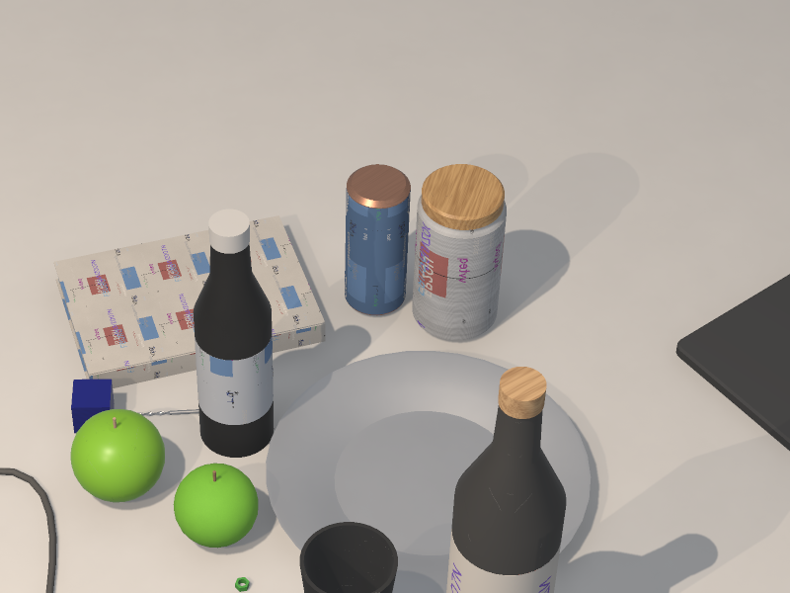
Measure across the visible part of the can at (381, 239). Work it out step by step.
Physical span ≈ 5.1 cm
Edge pixels: (346, 238), (407, 241)
Span in the image = sqrt((407 - 346)^2 + (241 - 238)^2) = 61 px
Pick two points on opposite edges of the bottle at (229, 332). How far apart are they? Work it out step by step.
Physical span ≈ 5.9 cm
Edge pixels: (195, 334), (272, 331)
Span in the image = sqrt((272 - 195)^2 + (334 - 331)^2) = 77 px
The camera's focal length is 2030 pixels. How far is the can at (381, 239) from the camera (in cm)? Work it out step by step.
Depth = focal length * physical span / span in the image = 2030 * 5.1 / 61 = 169.7 cm
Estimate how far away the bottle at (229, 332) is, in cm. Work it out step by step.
Depth = focal length * physical span / span in the image = 2030 * 5.9 / 77 = 155.5 cm
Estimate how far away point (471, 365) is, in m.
1.690
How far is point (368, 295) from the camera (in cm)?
172.9
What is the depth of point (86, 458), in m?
1.558
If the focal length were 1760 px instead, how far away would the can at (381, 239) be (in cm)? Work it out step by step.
Depth = focal length * physical span / span in the image = 1760 * 5.1 / 61 = 147.1 cm
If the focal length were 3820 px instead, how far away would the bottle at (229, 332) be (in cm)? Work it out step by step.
Depth = focal length * physical span / span in the image = 3820 * 5.9 / 77 = 292.7 cm
